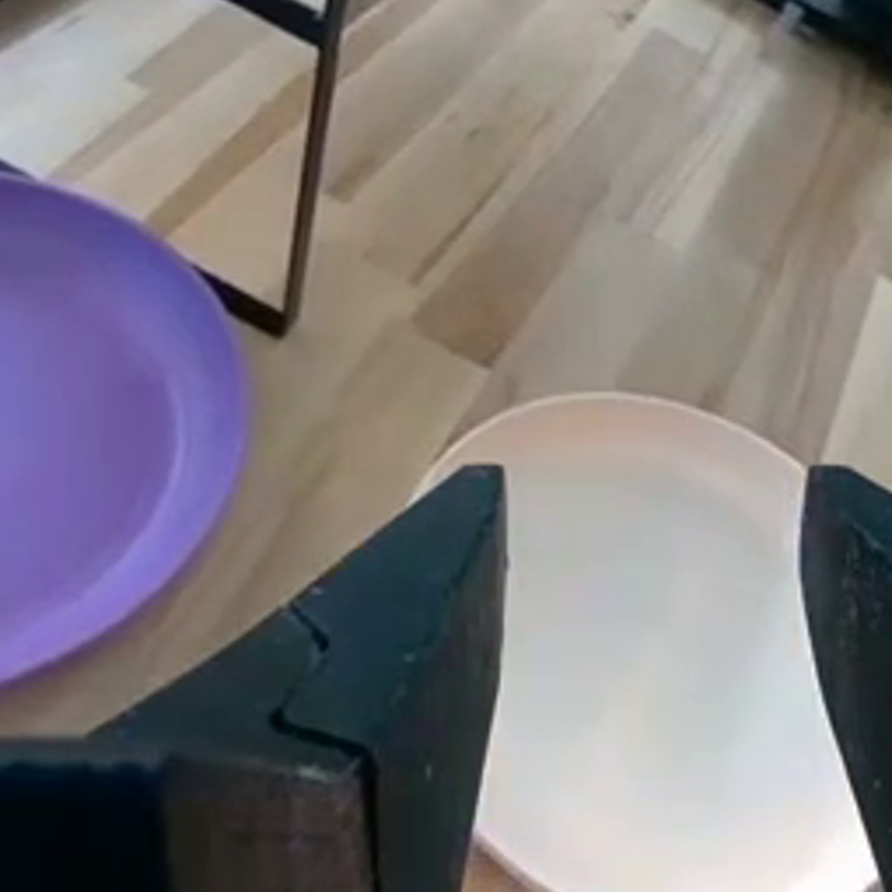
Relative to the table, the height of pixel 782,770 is 0.0cm.
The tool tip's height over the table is 24.5cm.
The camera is 33.1cm above the table.
